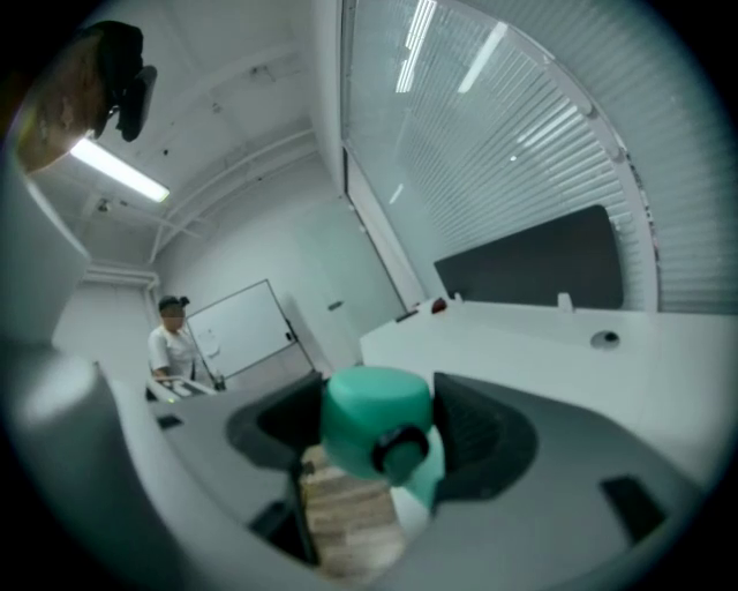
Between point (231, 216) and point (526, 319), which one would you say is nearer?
point (526, 319)

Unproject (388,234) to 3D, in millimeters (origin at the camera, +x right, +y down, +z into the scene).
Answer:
(244, -809, 2419)

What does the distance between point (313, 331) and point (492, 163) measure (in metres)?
2.69

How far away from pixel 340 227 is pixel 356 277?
0.72 metres

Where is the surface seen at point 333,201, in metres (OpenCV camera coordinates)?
(-0.530, -1.279, 2.287)

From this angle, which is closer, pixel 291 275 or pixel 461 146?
pixel 461 146

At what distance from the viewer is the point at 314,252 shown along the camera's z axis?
2.27m

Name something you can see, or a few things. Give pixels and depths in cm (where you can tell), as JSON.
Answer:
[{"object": "mint lid", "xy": [375, 429], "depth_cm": 6.4}, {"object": "person", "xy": [173, 341]}]

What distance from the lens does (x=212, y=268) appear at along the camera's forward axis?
2.35 meters

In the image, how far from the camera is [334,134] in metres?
1.41

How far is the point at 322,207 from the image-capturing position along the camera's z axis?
89.37 inches

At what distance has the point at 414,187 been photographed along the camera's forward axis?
0.84m

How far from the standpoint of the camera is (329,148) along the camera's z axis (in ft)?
5.99

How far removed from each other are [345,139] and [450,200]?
4.328 feet

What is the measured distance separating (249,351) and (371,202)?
2390 mm

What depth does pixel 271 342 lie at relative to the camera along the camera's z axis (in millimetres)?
2058

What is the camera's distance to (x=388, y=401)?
2.80 inches

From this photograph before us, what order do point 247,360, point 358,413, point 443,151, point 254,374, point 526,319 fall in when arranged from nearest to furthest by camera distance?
point 358,413
point 526,319
point 443,151
point 247,360
point 254,374
